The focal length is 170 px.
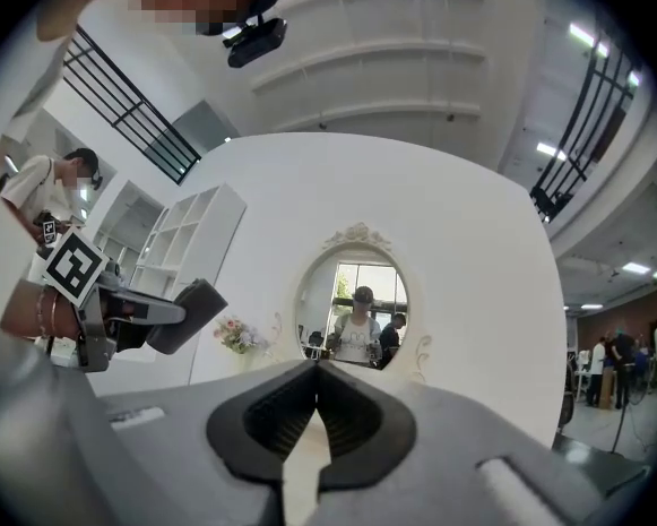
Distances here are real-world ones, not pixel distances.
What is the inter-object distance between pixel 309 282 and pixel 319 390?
70.8cm

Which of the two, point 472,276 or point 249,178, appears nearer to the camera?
point 472,276

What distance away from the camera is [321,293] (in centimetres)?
76.3

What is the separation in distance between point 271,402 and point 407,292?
641 mm

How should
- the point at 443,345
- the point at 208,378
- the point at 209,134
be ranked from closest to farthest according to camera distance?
the point at 443,345 → the point at 208,378 → the point at 209,134

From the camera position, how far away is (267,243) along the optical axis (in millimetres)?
957

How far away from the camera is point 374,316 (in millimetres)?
655

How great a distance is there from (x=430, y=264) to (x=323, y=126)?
15.645 ft

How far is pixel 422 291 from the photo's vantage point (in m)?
0.628

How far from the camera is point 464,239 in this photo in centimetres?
66.6

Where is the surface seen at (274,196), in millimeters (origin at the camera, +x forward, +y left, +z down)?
(1145, 380, -479)

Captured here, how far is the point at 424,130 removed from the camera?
341.3 cm

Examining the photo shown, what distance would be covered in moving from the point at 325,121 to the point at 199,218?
4.330 m

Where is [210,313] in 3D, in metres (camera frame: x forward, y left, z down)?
(0.223, 0.181, 0.077)

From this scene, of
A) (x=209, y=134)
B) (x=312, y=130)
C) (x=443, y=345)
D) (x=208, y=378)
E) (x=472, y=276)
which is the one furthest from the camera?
(x=312, y=130)

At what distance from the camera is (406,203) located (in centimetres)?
82.4

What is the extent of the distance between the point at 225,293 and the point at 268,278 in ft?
1.017

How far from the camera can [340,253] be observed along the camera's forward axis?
32.20 inches

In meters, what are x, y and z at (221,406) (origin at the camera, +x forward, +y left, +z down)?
(0.045, 0.041, 0.055)

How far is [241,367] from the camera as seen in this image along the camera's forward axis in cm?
65.9

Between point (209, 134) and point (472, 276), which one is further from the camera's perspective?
point (209, 134)

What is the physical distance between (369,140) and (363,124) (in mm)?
3604

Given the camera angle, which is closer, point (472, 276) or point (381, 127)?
point (472, 276)
